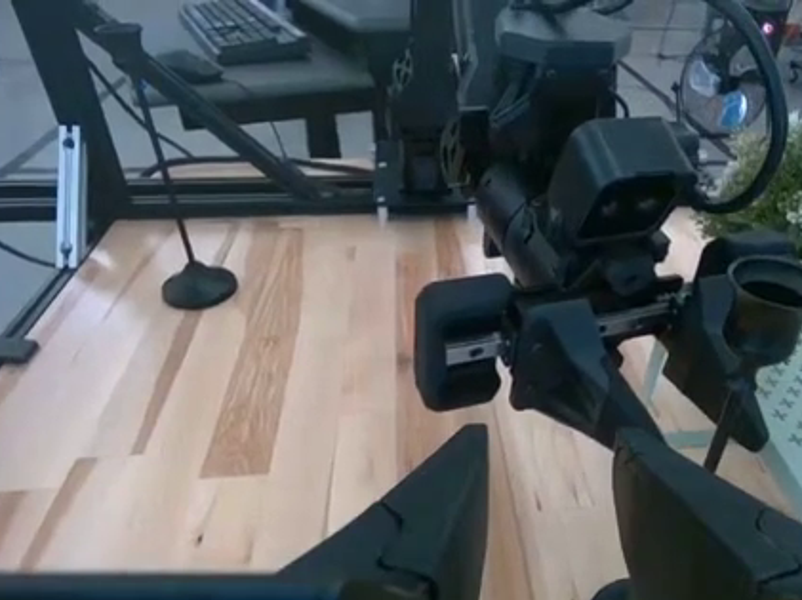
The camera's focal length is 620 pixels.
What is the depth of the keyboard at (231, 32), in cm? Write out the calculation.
Physical size ≈ 18.5 cm
Opposite edges: (189, 32), (301, 32)
Apparent size = 301 - 189 = 112 px
Distance = focal length × physical size / apparent size = 620 × 18.5 / 112 = 102.4 cm
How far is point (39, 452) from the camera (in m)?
0.417
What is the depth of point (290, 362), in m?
0.505
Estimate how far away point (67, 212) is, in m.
0.606
